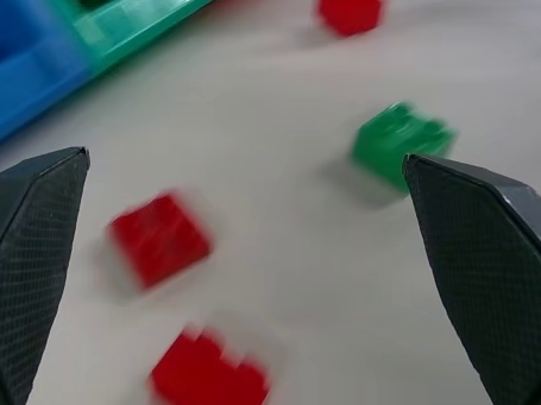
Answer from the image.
Prompt: How wide must the gripper open to fit around the red block @ (159, 239)? In cm, please. Round it. Number only.
Response: 3

Prompt: The red block @ (159, 239) is how far from the camera? In cm, please. Round it. Number only.
Response: 18

